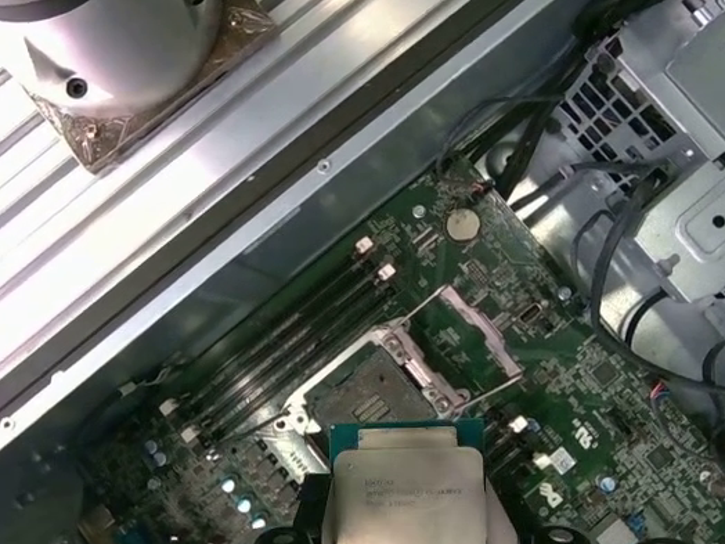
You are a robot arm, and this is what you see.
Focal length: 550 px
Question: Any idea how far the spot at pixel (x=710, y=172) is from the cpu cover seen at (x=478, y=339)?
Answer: 14.9cm

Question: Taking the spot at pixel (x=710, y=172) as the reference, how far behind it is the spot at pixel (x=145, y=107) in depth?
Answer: 11.4cm

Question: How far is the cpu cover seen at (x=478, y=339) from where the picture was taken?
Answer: 32.7cm

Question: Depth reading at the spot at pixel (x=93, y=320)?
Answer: 18.6cm

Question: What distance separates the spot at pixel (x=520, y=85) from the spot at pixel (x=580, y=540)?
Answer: 28.0cm

